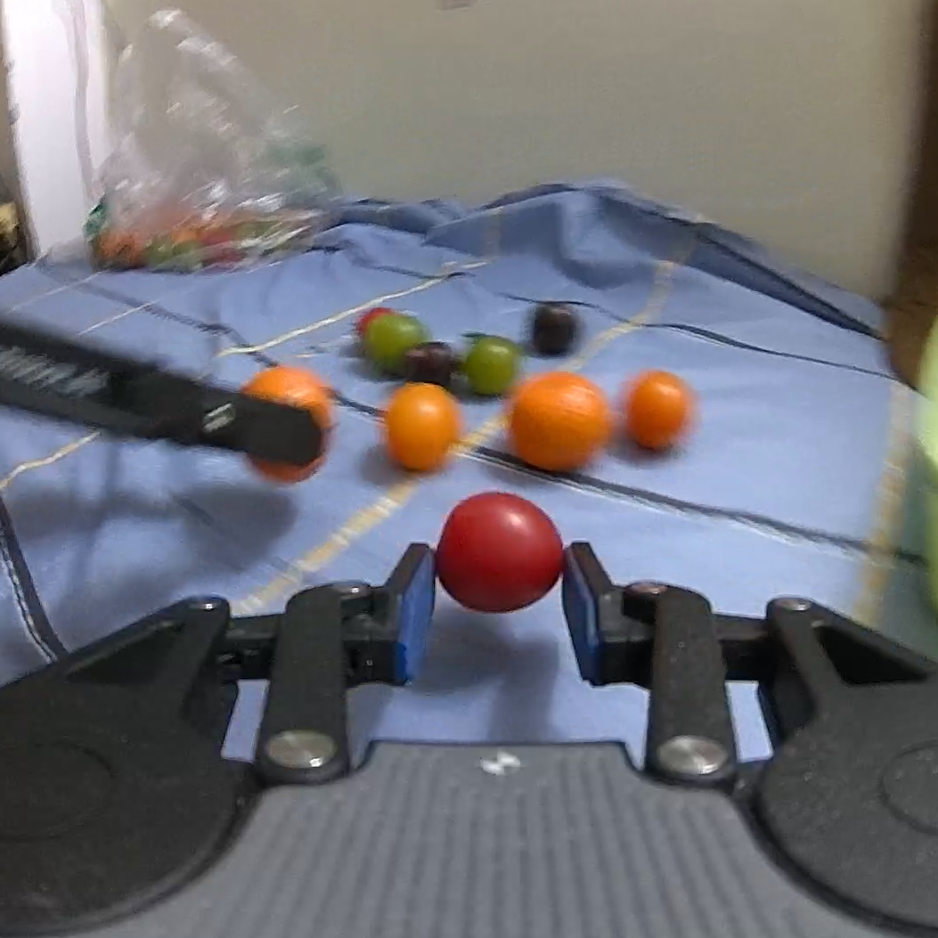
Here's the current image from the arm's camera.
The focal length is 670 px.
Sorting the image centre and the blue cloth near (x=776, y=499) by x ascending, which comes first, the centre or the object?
the centre
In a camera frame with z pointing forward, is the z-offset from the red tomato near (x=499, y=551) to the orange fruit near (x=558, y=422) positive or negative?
positive
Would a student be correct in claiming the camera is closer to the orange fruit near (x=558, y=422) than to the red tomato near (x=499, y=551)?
no
